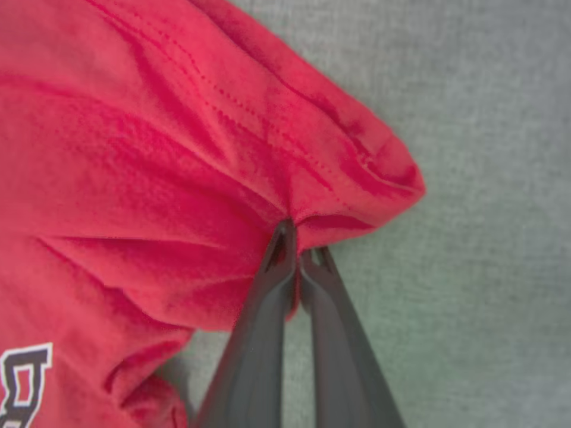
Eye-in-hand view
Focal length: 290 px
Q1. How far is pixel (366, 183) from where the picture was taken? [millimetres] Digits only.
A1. 90

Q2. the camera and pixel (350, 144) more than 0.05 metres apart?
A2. yep

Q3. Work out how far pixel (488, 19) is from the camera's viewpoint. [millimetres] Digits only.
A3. 84

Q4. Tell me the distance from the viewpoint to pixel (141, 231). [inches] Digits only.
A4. 4.0

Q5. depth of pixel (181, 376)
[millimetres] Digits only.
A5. 123

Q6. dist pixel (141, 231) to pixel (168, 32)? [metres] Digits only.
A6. 0.065

